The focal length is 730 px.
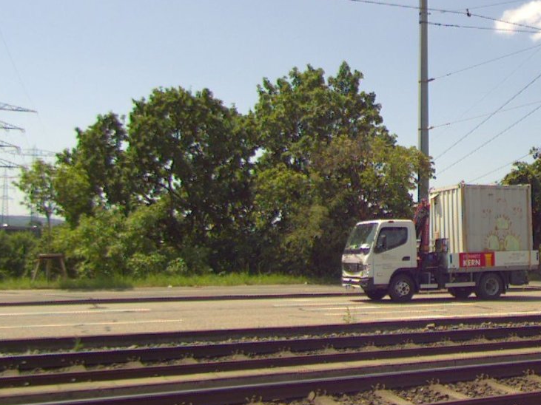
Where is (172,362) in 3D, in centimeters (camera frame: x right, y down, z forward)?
(-106, 173, 851)

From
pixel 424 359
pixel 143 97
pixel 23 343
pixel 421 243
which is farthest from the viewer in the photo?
pixel 143 97

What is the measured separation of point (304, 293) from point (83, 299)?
19.0ft

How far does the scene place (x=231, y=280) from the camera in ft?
79.9

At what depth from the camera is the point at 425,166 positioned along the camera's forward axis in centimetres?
2756

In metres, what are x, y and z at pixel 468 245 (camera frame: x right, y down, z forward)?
(5.63, 1.18, 20.21)

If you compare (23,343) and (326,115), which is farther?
(326,115)

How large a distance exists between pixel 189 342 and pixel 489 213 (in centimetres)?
1252

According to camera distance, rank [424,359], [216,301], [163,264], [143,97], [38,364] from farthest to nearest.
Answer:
[143,97], [163,264], [216,301], [38,364], [424,359]

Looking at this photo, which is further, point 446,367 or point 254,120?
point 254,120

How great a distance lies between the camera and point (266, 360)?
341 inches

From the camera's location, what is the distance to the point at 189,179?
101ft

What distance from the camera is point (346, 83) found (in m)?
31.9

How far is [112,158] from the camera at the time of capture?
3102 centimetres

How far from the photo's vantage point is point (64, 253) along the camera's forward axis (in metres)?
29.9

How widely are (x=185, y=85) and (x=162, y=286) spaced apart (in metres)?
9.04

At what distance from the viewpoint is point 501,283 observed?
2024cm

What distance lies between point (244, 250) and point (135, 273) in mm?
5012

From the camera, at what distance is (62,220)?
3261 cm

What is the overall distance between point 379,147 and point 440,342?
1667cm

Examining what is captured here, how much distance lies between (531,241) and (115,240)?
1342 cm

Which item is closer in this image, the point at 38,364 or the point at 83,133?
the point at 38,364

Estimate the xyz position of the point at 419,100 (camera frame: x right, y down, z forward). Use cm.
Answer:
(575, -385, 2800)
